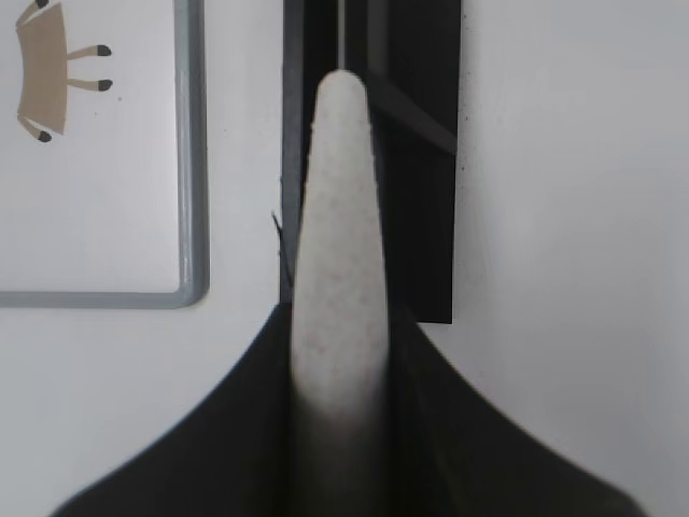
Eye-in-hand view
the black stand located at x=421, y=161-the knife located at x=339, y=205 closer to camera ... The knife.
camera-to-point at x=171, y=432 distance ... 74 millimeters.
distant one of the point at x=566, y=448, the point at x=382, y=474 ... The point at x=566, y=448.
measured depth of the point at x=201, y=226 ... 250 millimeters.
